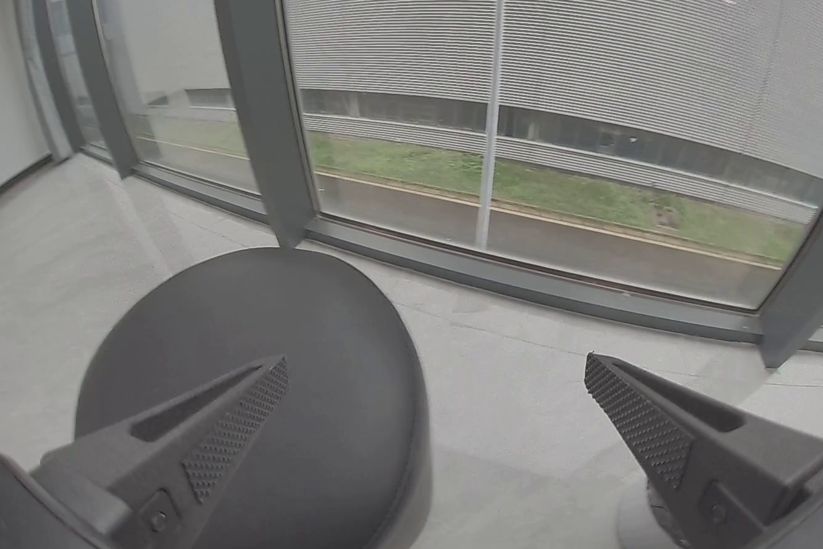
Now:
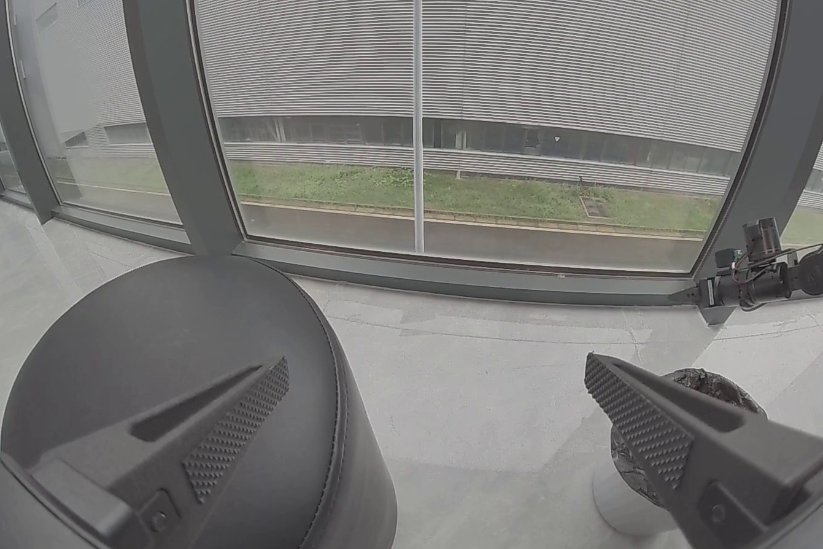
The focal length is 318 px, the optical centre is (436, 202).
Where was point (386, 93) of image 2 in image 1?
[463, 78]
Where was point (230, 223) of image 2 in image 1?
[304, 198]
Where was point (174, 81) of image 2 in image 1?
[253, 55]
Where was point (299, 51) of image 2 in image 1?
[377, 31]
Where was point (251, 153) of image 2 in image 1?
[326, 126]
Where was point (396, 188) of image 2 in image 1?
[464, 173]
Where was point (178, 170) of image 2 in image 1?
[254, 139]
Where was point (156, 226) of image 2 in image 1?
[233, 193]
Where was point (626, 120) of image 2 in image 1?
[707, 129]
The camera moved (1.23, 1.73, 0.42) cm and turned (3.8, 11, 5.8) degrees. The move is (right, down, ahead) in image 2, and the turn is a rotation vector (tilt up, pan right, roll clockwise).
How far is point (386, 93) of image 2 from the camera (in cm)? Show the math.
Match in image 1: (463, 78)
Lens distortion: small
Corrected for the turn = (463, 78) rotated by (-3.8, -11, -5.8) degrees = (390, 102)
Disparity in y = 102 - 93 = 9 px, too small to triangulate
Estimated depth ≈ 66.3 cm
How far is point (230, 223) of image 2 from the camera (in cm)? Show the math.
Match in image 1: (304, 198)
Lens distortion: too large to triangulate
Estimated depth ≈ 84.9 cm
